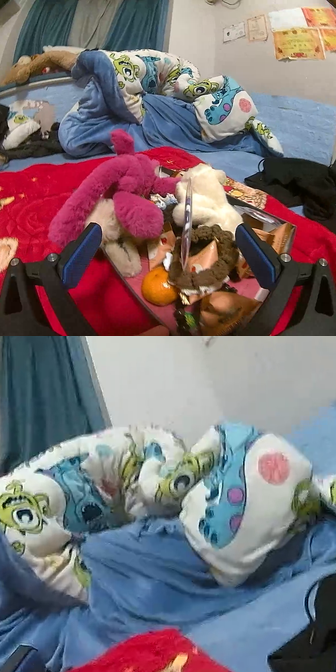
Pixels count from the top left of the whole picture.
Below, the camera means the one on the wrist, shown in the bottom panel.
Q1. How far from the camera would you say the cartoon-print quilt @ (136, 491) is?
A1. 112 cm

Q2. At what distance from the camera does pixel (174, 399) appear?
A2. 146 cm

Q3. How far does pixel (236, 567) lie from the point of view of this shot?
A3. 78 cm

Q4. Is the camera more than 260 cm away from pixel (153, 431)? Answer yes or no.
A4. no

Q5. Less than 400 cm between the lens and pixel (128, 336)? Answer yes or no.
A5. yes

